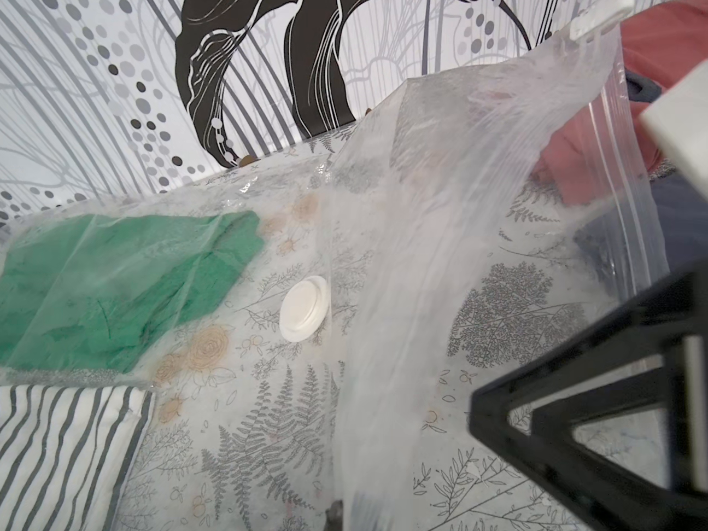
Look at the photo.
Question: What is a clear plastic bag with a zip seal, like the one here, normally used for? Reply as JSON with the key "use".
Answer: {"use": "storing and protecting things such as clothes"}

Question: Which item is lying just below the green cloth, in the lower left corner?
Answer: a black and white striped cloth

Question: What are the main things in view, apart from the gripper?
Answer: clear plastic bag, folded fabrics, patterned bedding, patterned wall covering

